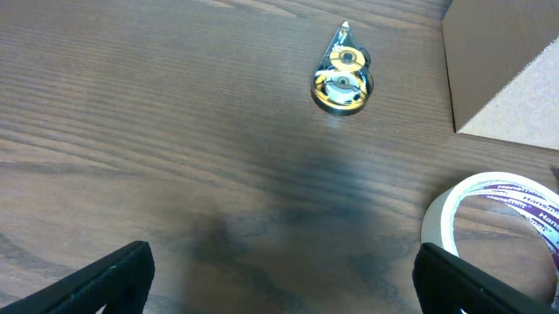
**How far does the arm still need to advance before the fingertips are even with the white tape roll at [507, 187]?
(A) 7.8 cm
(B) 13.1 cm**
A

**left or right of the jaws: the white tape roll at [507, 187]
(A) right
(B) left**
A

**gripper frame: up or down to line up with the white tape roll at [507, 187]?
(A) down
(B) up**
A

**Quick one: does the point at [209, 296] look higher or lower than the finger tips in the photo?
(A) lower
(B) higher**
A

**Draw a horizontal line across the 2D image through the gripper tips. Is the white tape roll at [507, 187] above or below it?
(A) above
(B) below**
A

